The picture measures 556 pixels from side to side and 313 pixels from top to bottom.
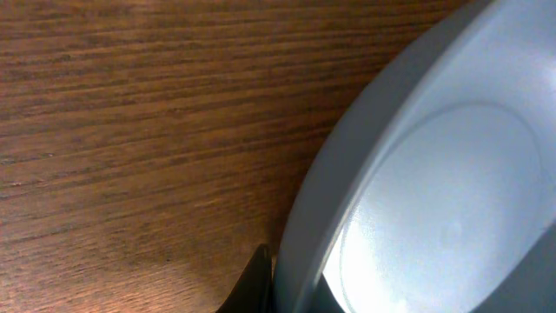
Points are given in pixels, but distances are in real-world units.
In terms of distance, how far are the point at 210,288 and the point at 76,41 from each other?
82 mm

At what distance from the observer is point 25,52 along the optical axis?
6.5cm

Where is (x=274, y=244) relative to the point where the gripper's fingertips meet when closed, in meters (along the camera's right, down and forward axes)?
(0.000, -0.003, 0.004)

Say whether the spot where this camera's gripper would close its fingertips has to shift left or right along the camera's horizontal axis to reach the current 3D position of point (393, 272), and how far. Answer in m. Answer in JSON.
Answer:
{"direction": "right", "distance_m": 0.049}

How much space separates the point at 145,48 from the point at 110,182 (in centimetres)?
3.7

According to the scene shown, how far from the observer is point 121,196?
0.260ft

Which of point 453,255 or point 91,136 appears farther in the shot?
point 453,255

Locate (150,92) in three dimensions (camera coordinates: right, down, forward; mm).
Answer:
(-34, -17, 76)

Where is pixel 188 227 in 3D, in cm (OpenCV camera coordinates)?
(-2.7, 2.2, 8.8)

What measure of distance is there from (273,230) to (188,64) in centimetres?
6.0

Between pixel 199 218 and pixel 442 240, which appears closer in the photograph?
pixel 199 218

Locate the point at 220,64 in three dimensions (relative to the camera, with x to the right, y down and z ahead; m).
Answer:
(-0.016, -0.026, 0.080)

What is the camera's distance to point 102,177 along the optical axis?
7.7 centimetres

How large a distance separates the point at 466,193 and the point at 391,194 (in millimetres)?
40

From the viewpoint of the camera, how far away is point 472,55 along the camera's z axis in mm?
91

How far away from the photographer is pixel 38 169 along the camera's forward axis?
71 millimetres

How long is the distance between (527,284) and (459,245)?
0.165 feet

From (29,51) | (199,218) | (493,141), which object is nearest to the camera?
(29,51)

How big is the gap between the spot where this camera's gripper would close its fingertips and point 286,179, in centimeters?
2.7

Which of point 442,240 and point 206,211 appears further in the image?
point 442,240

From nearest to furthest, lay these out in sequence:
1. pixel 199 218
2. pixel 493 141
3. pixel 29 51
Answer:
pixel 29 51 < pixel 199 218 < pixel 493 141

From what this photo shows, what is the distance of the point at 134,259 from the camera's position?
0.278 ft

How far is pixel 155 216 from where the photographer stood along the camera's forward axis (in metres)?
0.084

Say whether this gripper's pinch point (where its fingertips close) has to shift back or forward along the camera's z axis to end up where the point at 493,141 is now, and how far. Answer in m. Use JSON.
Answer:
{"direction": "forward", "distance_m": 0.019}

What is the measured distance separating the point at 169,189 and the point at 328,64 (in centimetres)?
6.3

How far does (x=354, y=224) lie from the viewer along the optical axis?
0.101 m

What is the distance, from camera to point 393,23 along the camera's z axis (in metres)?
0.094
